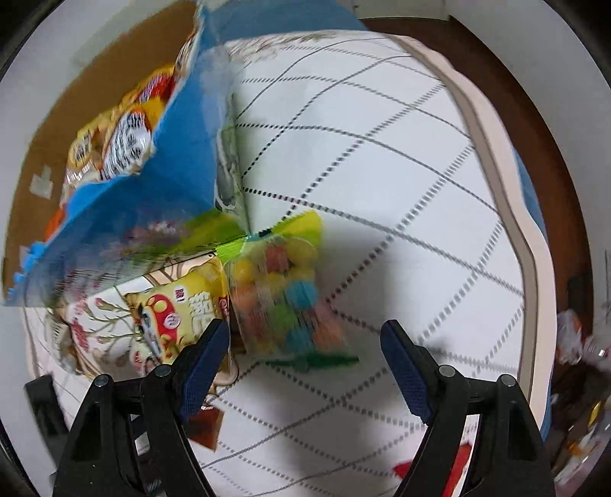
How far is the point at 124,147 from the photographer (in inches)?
5.90

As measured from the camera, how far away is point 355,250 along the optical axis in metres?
0.15

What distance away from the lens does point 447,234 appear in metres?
0.14

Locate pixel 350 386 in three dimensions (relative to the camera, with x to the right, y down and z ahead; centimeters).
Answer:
(3.0, 8.5, 14.4)

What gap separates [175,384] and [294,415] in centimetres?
11.8

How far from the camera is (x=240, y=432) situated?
160mm

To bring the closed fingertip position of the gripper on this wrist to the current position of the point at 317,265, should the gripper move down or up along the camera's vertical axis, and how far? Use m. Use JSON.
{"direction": "up", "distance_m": 0.034}

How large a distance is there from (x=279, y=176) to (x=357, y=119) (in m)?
0.07

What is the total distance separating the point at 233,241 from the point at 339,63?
0.19 metres

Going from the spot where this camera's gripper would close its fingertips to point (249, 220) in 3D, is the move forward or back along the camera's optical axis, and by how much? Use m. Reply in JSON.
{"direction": "forward", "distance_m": 0.033}

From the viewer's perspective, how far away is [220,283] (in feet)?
0.53

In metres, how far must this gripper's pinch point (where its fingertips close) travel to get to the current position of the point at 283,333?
0.03

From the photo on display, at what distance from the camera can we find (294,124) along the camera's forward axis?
0.16 meters

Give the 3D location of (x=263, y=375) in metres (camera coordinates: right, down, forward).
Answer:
(-0.031, 0.083, 0.156)

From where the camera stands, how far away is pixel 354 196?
14.7 cm

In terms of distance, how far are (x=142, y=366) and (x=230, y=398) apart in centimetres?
10.0

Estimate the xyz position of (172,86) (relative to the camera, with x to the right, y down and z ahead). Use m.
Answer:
(-0.140, -0.183, 0.165)

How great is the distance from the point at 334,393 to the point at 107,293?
0.791 feet

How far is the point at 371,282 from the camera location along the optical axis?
0.467 feet

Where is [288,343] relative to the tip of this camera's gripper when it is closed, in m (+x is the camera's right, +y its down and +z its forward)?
(-0.013, 0.017, 0.021)

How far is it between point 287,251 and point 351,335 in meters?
0.07

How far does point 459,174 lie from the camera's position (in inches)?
5.44
